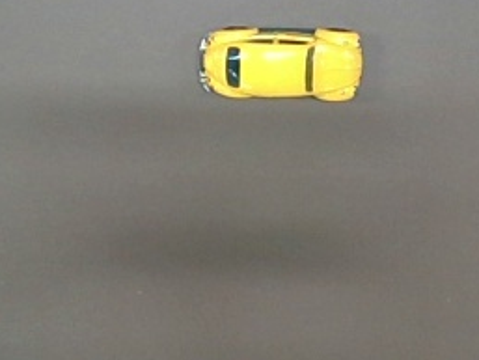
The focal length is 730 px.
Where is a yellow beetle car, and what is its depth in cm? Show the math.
Location: (245, 60)
Endpoints: (199, 62), (362, 65)
Apparent span = √((362 − 199)² + (65 − 62)²) = 163 px
Physical span ≈ 10.7 cm
Depth = focal length × physical span ÷ apparent span = 730 × 10.7 ÷ 163 = 47.9 cm
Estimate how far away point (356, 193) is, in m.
0.527
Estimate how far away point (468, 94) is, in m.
0.509
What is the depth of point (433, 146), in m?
0.519
